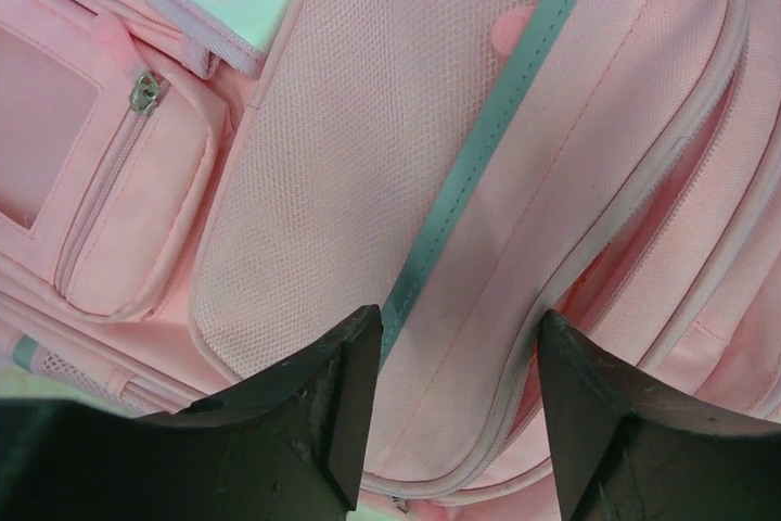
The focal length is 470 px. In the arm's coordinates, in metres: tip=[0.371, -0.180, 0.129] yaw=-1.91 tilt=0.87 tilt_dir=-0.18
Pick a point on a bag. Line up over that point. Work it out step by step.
Bag: at (479, 162)
Going straight down, the gripper lands at: (460, 316)
Offset right in the image ≈ 0.008 m
Offset up in the image ≈ 0.050 m
Image right, in the arm's axes = (cos(yaw), sin(yaw)) = (cos(-1.91), sin(-1.91)) = (-0.333, -0.943)
Image up, in the arm's axes = (-sin(yaw), cos(yaw)) = (0.943, -0.333)
Move = offset right · image right + offset up · image up = 0.008 · (-0.333, -0.943) + 0.050 · (0.943, -0.333) = (0.044, -0.024) m
New position = tip + move = (0.371, -0.180) + (0.044, -0.024) = (0.415, -0.204) m
Distance to move = √(0.044² + (-0.024)²) = 0.050 m
Lined up to begin with (within 0.02 m)? 0.050 ≥ 0.02, so no
